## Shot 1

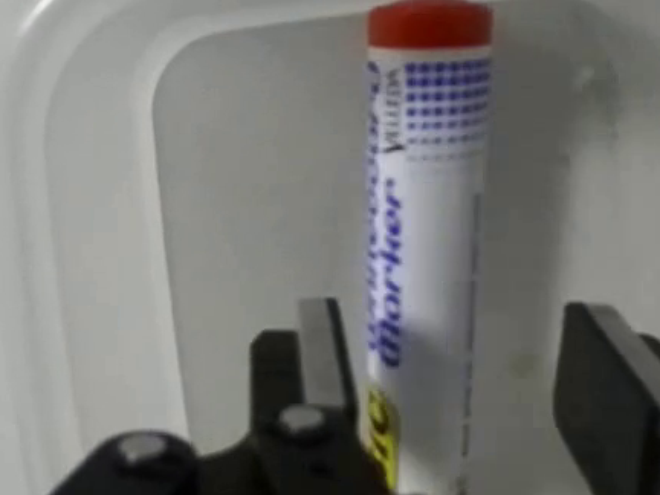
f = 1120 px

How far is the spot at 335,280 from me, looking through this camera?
approx. 21.0 centimeters
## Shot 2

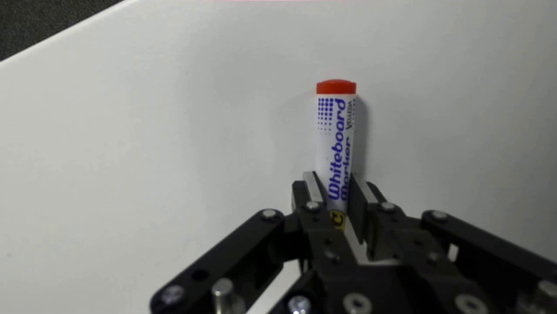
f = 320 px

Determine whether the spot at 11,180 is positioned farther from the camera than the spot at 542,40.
yes
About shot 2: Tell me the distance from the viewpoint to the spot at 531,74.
approx. 16.6 centimeters
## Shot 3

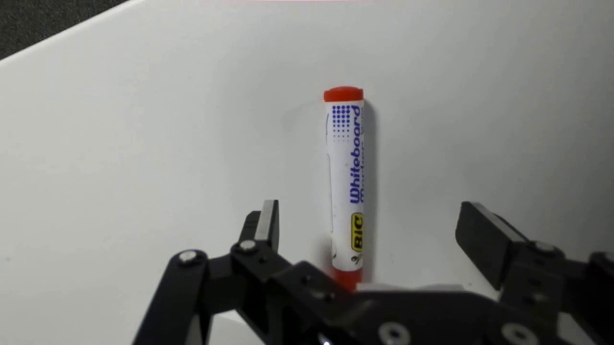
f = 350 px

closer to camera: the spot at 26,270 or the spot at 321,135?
the spot at 321,135
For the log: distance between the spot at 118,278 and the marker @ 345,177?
approx. 16.0 centimeters
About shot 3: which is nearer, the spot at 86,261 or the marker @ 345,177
the marker @ 345,177
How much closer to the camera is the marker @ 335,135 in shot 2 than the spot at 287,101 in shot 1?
4.3 centimeters
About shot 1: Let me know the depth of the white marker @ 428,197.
approx. 17.4 centimeters
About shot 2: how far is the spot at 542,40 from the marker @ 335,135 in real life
approx. 11.7 centimeters
